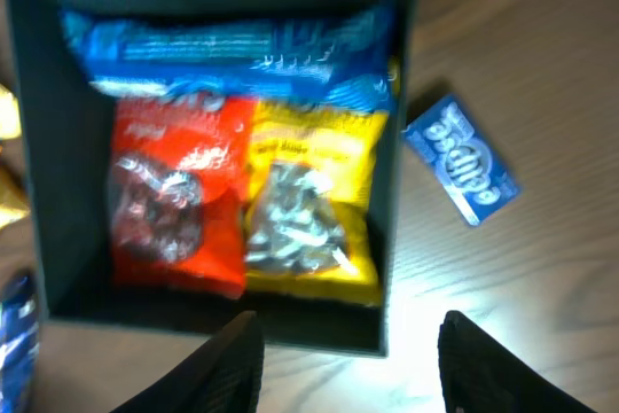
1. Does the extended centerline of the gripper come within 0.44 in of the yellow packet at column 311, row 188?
No.
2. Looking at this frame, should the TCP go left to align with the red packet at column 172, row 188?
Yes.
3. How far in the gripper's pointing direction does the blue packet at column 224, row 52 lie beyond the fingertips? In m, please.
0.138 m.
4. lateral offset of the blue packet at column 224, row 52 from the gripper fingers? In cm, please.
6.6 cm left.
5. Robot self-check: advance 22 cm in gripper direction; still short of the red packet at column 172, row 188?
No.
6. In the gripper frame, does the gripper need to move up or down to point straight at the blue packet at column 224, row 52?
Up.
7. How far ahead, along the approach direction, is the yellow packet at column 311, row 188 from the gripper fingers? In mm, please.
139 mm.
